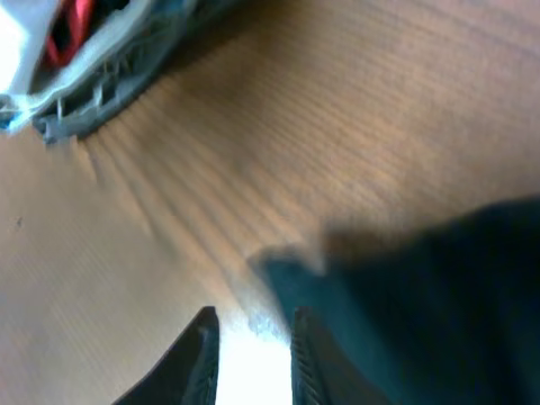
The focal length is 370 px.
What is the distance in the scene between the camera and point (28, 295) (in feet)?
0.876

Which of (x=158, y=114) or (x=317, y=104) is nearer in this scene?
(x=317, y=104)

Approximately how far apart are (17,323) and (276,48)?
273 mm

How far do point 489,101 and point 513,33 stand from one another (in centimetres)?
3.8

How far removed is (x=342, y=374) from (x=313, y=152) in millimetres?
160

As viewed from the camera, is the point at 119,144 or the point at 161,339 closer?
the point at 161,339

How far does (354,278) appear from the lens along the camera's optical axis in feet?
0.611

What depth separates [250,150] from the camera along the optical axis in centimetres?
22.6

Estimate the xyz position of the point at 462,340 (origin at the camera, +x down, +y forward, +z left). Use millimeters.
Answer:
(61, 164, -85)

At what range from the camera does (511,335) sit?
0.518 feet

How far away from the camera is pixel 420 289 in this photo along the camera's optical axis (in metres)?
0.174

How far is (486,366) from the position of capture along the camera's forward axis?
0.158m

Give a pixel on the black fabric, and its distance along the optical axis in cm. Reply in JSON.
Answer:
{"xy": [460, 304], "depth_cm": 16.7}

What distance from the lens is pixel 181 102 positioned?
0.839 feet

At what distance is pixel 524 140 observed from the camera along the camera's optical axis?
0.568 feet

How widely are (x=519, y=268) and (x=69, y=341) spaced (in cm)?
26.7

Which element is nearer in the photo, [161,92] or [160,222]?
[160,222]

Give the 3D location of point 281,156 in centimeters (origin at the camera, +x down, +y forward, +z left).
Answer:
(-2.7, 21.7, -0.7)
